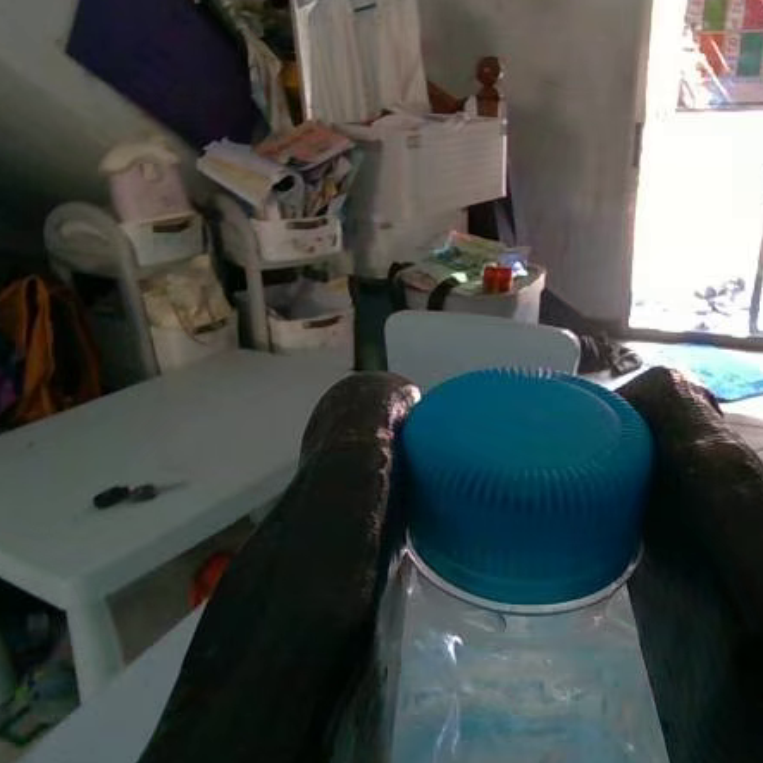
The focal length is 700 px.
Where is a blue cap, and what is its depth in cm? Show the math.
Position in the image: (527, 462)
Edges: (410, 487), (646, 487)
Apparent size = 646 - 410 = 236 px
True size ≈ 2.6 cm
Distance from the camera = focal length · true size / apparent size = 700 · 2.6 / 236 = 7.7 cm
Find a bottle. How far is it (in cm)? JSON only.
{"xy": [553, 522], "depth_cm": 7.1}
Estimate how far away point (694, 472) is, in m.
0.073
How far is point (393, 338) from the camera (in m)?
1.198
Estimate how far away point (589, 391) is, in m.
0.086
